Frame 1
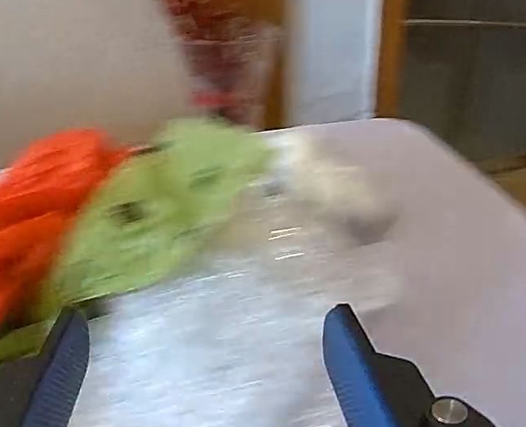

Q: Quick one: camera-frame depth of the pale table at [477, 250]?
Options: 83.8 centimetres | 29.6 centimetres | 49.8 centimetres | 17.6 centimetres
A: 29.6 centimetres
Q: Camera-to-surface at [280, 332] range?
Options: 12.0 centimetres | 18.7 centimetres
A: 18.7 centimetres
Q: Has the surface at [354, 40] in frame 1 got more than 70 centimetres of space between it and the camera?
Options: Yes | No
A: Yes
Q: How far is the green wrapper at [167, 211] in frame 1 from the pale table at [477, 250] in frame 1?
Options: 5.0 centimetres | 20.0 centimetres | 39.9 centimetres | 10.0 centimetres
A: 20.0 centimetres
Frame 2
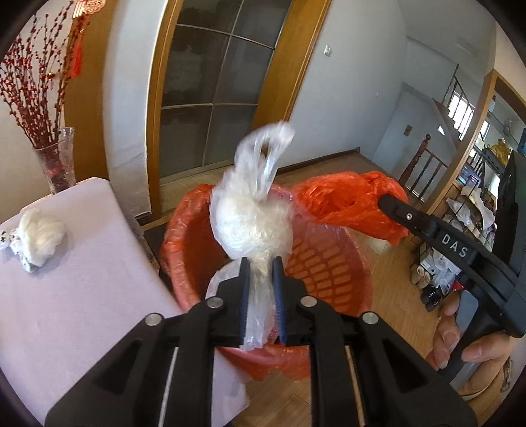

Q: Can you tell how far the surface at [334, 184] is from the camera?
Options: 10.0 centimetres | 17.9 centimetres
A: 17.9 centimetres
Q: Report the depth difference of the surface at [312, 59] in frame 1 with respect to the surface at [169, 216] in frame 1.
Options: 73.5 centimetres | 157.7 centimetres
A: 73.5 centimetres
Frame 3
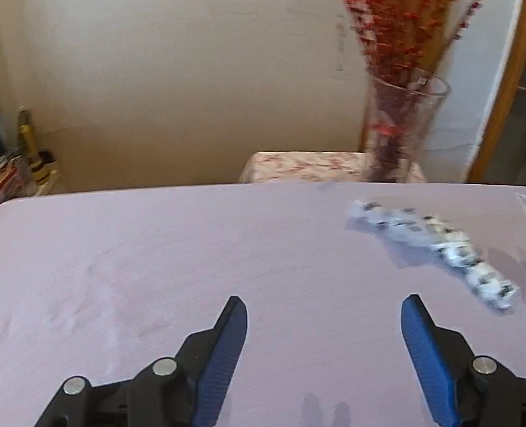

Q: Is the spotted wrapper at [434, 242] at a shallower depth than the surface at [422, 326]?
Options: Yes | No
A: No
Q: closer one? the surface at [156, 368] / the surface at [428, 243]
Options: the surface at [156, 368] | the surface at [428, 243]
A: the surface at [156, 368]
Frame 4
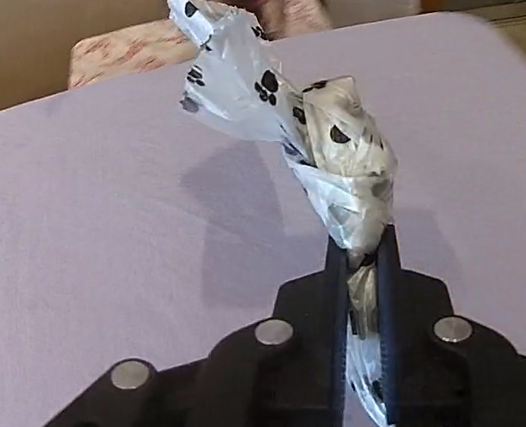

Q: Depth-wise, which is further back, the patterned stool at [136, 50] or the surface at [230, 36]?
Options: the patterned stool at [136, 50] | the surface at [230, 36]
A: the patterned stool at [136, 50]
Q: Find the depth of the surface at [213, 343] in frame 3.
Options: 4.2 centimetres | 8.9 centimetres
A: 8.9 centimetres
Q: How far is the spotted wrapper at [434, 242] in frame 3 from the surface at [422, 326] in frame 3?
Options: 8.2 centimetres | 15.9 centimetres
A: 15.9 centimetres
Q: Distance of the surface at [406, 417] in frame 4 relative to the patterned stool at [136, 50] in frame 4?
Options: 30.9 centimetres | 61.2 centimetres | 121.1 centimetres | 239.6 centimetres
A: 61.2 centimetres
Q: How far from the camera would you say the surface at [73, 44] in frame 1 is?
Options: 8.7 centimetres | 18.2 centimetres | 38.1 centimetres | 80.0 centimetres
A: 80.0 centimetres
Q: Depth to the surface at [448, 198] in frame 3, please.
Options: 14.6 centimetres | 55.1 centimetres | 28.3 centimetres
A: 28.3 centimetres
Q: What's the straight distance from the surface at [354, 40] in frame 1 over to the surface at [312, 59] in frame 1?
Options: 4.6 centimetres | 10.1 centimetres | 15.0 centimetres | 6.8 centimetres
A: 10.1 centimetres
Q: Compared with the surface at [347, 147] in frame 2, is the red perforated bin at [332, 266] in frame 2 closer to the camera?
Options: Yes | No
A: Yes
